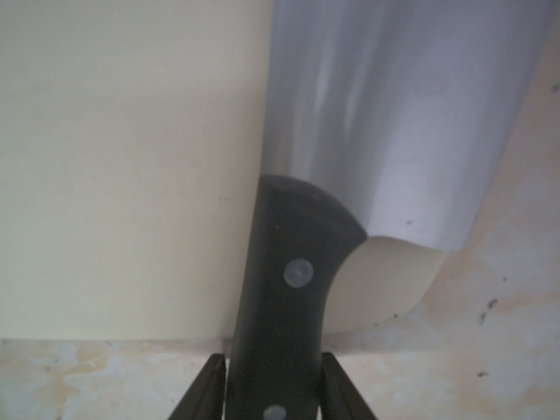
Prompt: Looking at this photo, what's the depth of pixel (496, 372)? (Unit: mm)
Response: 106 mm.

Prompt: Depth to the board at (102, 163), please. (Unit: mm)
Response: Around 65 mm.

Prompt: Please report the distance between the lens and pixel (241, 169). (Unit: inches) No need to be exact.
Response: I'd say 3 in.

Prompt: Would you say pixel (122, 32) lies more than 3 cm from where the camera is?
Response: yes

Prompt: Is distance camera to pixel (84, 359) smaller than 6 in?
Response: yes

